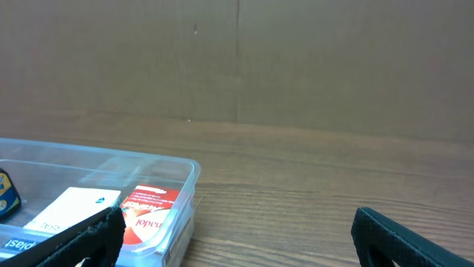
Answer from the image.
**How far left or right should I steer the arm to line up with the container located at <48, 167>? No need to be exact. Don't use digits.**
Left twenty-six centimetres

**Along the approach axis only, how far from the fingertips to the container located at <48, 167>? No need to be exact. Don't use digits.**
Twenty-one centimetres

